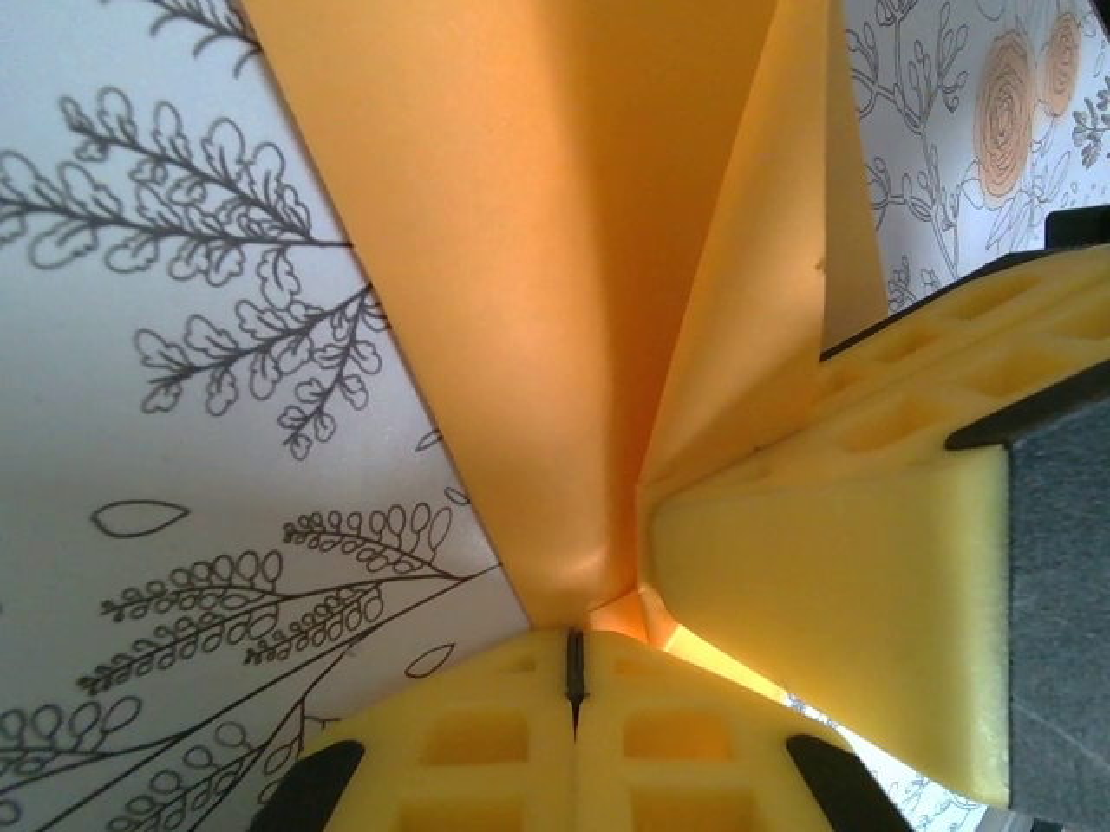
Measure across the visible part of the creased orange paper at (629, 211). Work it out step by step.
Real size ≈ 5.0 cm
Endpoints: (392, 322), (823, 122)
Size in pixels = √((823 − 392)² + (322 − 122)²) = 475 px
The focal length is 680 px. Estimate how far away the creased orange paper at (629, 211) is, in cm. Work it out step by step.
Distance = focal length × real size / size in pixels = 680 × 5.0 / 475 = 7.2 cm
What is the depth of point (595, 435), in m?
0.09
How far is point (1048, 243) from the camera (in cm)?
11.7
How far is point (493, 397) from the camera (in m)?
0.08
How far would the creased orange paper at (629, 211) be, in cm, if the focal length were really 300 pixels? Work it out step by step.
Distance = focal length × real size / size in pixels = 300 × 5.0 / 475 = 3.2 cm
